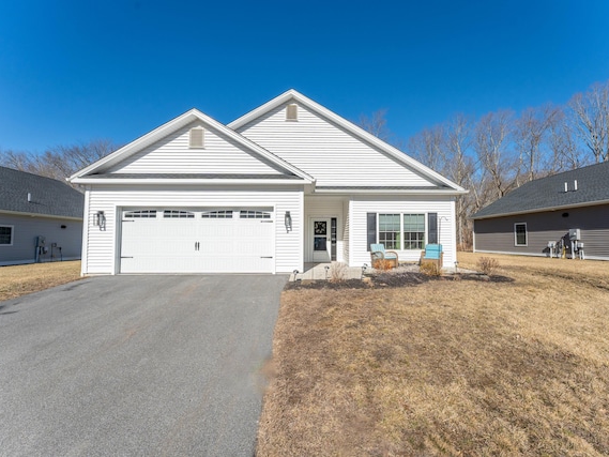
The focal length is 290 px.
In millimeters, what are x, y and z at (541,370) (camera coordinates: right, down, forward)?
(2684, 1613, 3189)

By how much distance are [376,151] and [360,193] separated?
7.47 feet

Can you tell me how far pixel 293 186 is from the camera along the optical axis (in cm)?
936

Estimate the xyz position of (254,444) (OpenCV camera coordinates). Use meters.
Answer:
(-0.38, 1.66, 2.22)

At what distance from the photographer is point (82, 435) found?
2395 mm

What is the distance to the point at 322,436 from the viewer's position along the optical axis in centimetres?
224

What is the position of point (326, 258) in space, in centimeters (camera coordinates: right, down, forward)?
(98, 129, 1240)

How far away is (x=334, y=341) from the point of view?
4.01 m

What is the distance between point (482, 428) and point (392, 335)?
1.92 meters

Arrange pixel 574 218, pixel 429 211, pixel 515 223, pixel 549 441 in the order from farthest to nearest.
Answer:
pixel 515 223
pixel 574 218
pixel 429 211
pixel 549 441

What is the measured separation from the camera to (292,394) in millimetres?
2831

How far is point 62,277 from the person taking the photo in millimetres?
9308

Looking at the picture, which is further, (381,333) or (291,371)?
(381,333)

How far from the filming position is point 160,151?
9646mm

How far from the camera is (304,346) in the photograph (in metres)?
3.94

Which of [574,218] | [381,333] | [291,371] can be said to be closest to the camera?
[291,371]

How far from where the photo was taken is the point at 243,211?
30.7ft

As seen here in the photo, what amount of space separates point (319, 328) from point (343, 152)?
8943 millimetres

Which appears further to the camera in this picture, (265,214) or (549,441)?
(265,214)

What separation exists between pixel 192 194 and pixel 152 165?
69.0 inches

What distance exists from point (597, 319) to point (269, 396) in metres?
5.85

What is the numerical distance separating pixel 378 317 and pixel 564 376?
2.48 meters

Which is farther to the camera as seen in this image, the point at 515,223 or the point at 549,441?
the point at 515,223
